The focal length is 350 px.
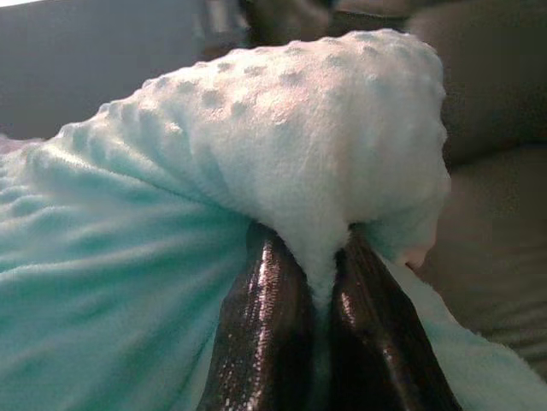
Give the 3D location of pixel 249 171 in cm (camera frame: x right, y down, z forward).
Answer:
(-0.5, -0.6, 7.9)

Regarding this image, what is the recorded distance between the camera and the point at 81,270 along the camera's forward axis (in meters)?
0.093

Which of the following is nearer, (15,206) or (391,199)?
(391,199)

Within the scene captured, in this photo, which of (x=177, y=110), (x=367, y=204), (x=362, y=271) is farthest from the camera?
(x=177, y=110)

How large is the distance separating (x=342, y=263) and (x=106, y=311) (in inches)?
2.44

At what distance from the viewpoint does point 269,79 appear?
0.099 metres

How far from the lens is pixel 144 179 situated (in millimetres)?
111

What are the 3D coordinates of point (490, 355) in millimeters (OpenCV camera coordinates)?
(55, 39, 87)

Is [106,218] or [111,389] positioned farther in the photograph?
[106,218]

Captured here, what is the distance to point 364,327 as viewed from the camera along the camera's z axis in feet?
0.199

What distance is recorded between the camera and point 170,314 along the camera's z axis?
3.55 inches

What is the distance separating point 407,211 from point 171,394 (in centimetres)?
8.2

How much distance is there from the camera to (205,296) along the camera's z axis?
0.095 m

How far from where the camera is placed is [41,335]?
0.085m

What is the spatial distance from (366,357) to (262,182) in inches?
1.53

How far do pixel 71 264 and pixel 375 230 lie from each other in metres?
0.087

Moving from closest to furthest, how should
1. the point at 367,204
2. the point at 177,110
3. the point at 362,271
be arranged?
the point at 362,271
the point at 367,204
the point at 177,110

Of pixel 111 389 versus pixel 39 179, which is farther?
pixel 39 179

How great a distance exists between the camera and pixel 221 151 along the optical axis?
88 mm

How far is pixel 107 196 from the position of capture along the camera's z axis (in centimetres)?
11.3

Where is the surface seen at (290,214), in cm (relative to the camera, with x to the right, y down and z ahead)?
(0.4, 0.3, 6.9)

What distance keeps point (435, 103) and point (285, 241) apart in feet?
0.262
